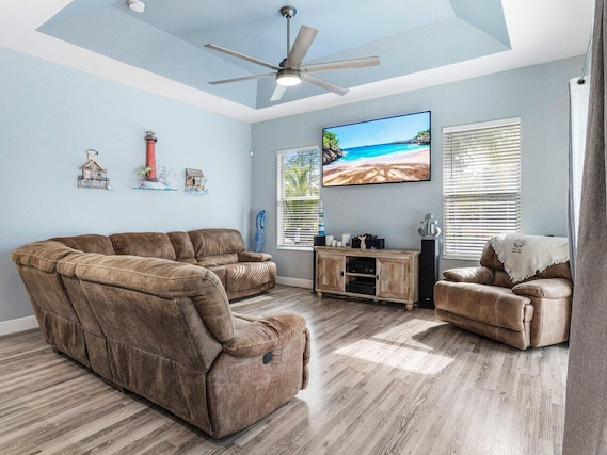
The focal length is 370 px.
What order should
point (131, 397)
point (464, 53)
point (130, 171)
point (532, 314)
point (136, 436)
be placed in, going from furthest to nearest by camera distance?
point (130, 171), point (464, 53), point (532, 314), point (131, 397), point (136, 436)

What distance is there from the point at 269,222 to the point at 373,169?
2.24m

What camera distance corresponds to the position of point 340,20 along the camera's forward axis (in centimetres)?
435

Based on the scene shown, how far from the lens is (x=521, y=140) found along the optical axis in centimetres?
449

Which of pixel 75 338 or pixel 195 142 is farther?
pixel 195 142

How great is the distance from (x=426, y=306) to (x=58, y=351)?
407 cm

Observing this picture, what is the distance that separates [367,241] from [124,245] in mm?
3244

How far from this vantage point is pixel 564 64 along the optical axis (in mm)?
4212

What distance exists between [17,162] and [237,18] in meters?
2.89

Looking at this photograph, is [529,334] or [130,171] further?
[130,171]

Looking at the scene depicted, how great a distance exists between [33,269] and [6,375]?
2.86ft

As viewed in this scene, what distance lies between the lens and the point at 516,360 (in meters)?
3.13

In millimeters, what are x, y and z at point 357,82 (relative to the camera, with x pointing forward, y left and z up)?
(5078, -738, 1972)

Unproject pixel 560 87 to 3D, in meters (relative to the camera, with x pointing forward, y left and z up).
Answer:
(4.25, -2.92, 1.59)

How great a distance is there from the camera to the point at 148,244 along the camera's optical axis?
5.01 metres

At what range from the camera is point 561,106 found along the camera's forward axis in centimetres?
424

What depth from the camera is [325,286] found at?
5.54m

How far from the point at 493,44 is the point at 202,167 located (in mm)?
4363

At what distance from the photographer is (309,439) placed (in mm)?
2037

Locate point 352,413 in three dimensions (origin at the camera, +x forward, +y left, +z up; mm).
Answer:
(2300, -302, -1149)

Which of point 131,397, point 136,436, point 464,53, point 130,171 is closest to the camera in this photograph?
point 136,436

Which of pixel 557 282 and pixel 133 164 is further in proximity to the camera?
pixel 133 164

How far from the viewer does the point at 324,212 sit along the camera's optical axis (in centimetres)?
613
